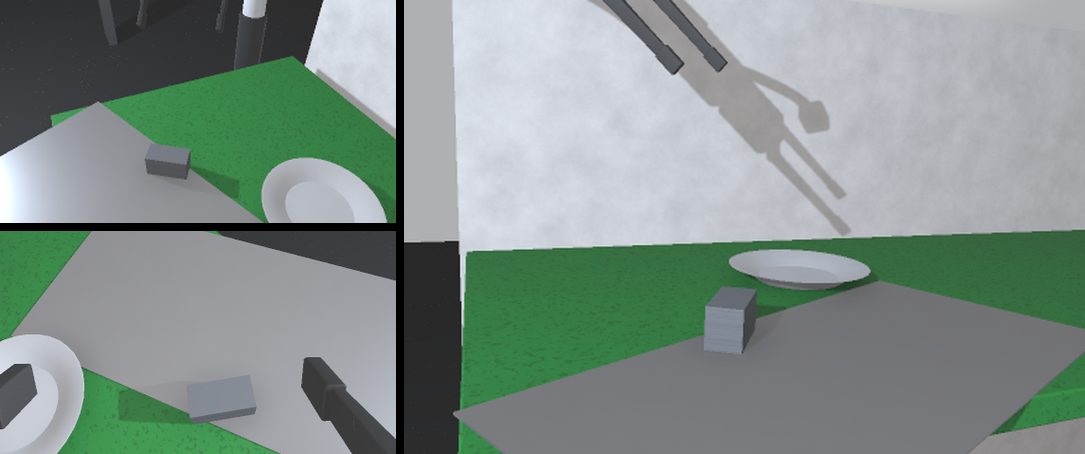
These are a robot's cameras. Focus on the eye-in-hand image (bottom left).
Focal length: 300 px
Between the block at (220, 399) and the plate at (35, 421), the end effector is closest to the block.
